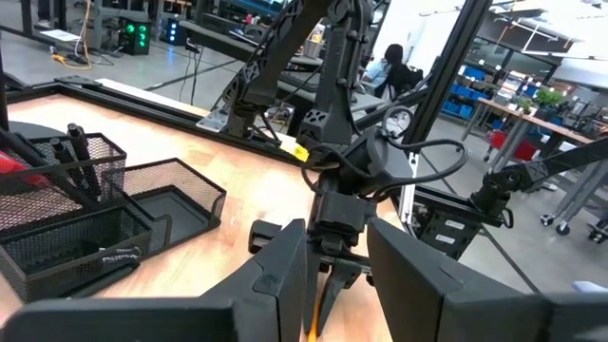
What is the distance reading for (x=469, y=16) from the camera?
0.54m

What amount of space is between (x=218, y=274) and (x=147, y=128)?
392 millimetres

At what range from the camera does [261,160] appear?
63.0 cm

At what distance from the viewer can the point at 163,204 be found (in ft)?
1.34

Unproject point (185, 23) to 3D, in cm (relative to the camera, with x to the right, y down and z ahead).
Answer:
(-47.4, -59.2, 119.9)

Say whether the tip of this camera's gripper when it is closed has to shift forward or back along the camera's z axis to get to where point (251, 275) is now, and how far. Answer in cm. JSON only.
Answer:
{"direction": "back", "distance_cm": 4.3}

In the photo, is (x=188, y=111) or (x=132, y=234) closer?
(x=132, y=234)

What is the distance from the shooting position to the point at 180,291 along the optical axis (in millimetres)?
301

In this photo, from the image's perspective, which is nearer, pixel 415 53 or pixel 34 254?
pixel 34 254

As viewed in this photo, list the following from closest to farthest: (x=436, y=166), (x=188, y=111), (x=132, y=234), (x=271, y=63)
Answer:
(x=132, y=234) → (x=271, y=63) → (x=188, y=111) → (x=436, y=166)

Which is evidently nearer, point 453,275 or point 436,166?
point 453,275

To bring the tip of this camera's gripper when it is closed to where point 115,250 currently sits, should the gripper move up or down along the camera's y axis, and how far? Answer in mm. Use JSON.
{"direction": "down", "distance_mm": 51}

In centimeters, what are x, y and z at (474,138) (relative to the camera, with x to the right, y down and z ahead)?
(285.4, -60.7, 519.7)

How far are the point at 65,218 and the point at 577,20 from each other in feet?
19.18

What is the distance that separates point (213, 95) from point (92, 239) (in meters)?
3.39

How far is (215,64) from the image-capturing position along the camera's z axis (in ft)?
15.44

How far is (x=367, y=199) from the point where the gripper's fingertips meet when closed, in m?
0.26

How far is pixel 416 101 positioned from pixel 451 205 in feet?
0.83

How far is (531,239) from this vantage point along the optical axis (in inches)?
112.53

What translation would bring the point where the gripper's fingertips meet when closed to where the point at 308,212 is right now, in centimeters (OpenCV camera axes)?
(-0.7, 4.4, 39.8)

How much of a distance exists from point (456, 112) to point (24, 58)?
18.812 ft

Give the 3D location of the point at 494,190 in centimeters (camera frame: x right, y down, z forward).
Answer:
(41.6, 3.7, 67.7)

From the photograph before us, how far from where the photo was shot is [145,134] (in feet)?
1.89

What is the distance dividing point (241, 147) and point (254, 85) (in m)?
0.13

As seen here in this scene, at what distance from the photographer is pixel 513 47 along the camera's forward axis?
14.940 ft

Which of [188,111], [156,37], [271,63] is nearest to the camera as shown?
[271,63]

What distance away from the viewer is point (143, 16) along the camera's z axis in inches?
168.05
